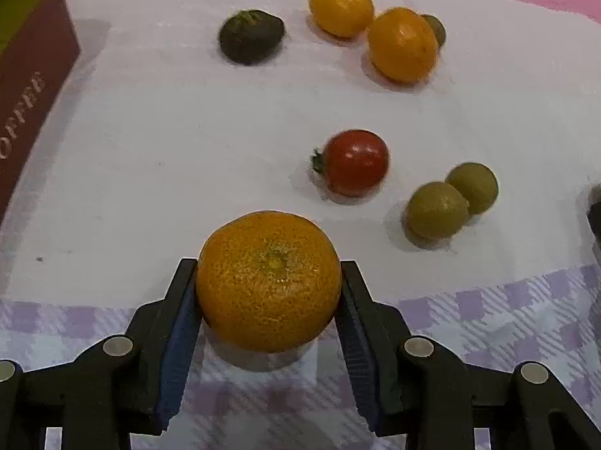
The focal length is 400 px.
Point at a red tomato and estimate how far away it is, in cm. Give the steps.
Location: (353, 161)
Edges: (326, 183), (382, 139)
Apparent size = √((382 - 326)² + (183 - 139)²) = 71 px
Actual size ≈ 2.9 cm
Depth = focal length × actual size / apparent size = 400 × 2.9 / 71 = 16.3 cm
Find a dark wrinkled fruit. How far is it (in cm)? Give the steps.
Location: (251, 35)
Edges: (224, 23), (276, 49)
Apparent size = √((276 - 224)² + (49 - 23)²) = 58 px
Actual size ≈ 3.2 cm
Depth = focal length × actual size / apparent size = 400 × 3.2 / 58 = 22.1 cm
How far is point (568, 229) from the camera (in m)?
0.160
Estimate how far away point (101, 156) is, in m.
0.175
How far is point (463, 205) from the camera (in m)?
0.144
